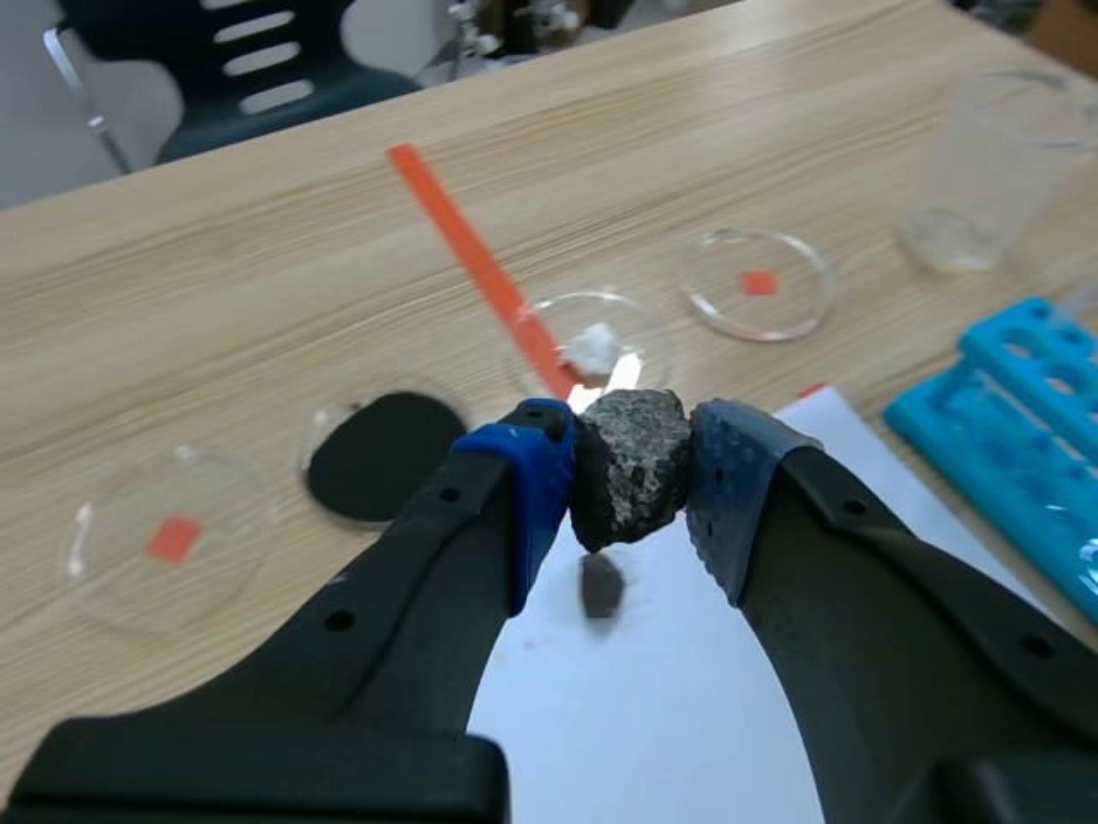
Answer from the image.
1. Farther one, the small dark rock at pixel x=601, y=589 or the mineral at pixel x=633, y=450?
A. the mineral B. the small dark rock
B
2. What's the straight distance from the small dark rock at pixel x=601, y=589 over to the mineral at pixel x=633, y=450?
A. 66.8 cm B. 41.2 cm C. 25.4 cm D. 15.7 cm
D
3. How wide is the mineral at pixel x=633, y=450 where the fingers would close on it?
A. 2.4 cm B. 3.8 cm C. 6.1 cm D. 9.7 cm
A
